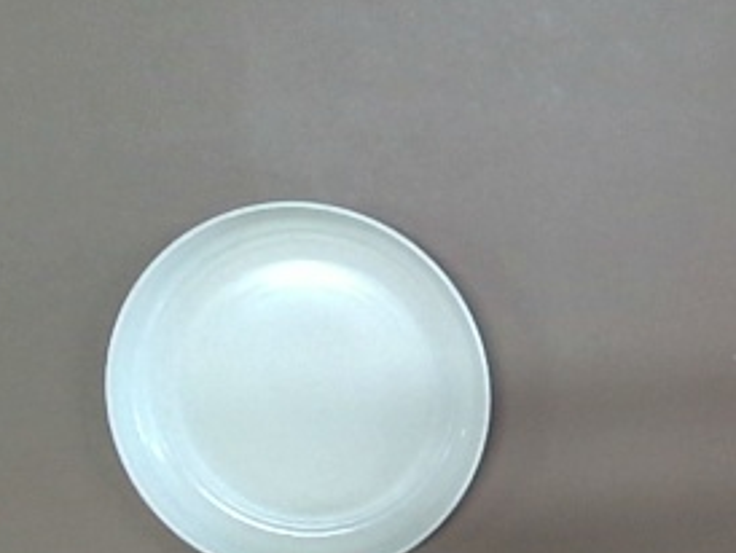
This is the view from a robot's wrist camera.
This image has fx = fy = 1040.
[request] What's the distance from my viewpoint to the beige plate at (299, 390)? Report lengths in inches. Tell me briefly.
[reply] Its depth is about 22.2 inches.
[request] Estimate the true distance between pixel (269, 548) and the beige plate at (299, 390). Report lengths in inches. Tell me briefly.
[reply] roughly 3.4 inches
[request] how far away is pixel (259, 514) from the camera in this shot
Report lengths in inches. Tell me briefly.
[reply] Maybe 22.4 inches.
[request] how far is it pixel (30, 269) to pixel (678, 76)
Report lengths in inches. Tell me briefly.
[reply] Best guess: 14.0 inches.
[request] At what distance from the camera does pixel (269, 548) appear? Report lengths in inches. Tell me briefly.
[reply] Roughly 22.1 inches.
